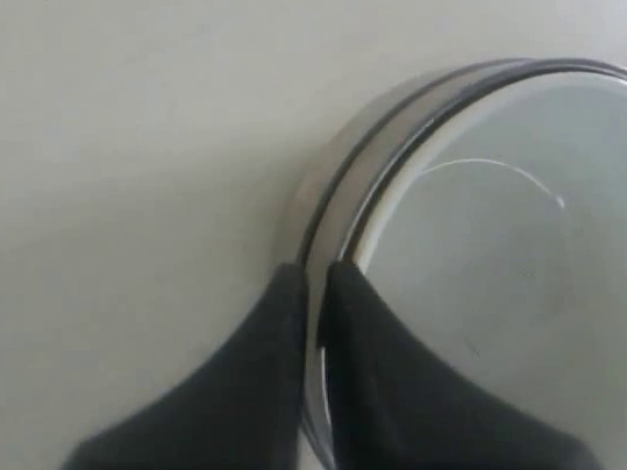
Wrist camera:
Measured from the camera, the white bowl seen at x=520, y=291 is 22.5 cm away.
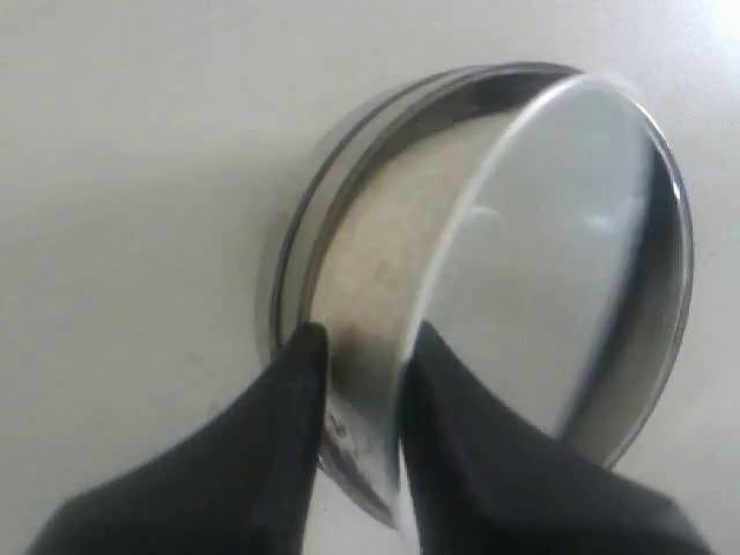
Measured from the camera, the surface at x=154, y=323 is 19.9 cm away.
